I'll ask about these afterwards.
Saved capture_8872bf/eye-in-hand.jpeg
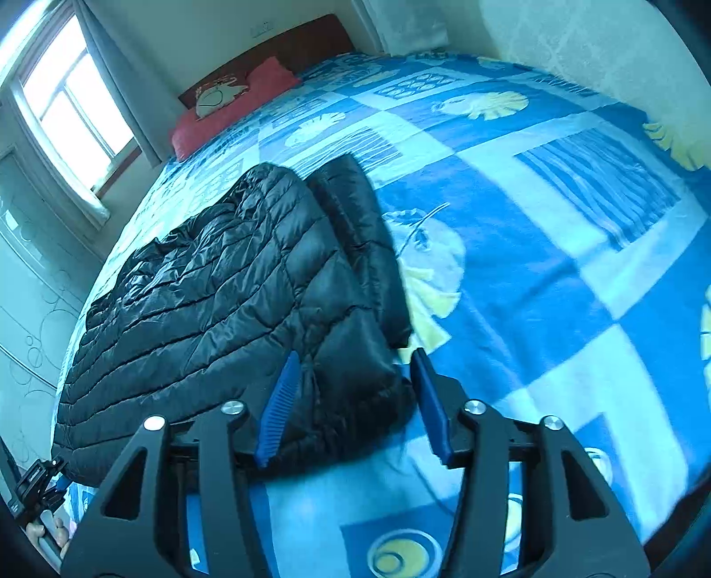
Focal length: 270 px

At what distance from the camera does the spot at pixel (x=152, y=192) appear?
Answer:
40.4 in
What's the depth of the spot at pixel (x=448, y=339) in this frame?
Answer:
5.9 in
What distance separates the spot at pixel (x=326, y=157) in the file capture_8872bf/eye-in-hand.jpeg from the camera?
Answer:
13.8 in
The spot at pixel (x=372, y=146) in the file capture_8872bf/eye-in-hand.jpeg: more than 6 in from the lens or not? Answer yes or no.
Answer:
yes
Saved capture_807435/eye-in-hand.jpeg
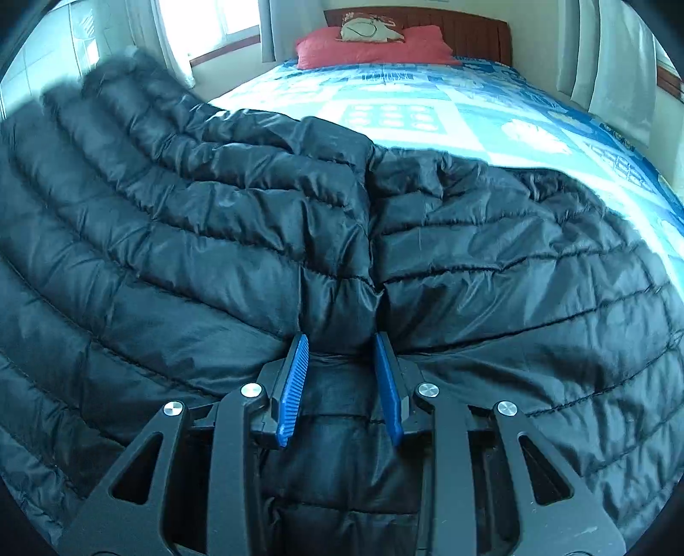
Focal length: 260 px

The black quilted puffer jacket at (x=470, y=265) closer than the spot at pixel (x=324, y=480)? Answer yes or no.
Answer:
no
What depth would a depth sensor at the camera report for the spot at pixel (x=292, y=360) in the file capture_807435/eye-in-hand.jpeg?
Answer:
3.8 in
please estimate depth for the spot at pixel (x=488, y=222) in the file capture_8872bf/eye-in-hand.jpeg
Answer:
7.2 in
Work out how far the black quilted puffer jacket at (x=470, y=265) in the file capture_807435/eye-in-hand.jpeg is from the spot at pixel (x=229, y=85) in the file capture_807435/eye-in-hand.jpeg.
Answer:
83.5 in
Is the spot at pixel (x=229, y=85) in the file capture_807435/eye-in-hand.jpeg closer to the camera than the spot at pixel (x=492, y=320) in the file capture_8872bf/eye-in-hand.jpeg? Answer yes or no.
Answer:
no
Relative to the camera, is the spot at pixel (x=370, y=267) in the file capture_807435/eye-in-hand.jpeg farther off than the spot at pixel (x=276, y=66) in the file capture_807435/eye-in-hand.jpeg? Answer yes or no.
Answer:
no
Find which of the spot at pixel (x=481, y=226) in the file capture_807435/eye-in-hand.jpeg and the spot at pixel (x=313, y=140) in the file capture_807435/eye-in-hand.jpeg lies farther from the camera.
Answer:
the spot at pixel (x=313, y=140) in the file capture_807435/eye-in-hand.jpeg
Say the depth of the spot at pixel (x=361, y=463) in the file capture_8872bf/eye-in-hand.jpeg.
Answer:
4.6 in
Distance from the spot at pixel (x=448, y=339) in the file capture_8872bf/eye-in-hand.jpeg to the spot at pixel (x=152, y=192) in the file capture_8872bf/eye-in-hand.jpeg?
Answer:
58.0 in
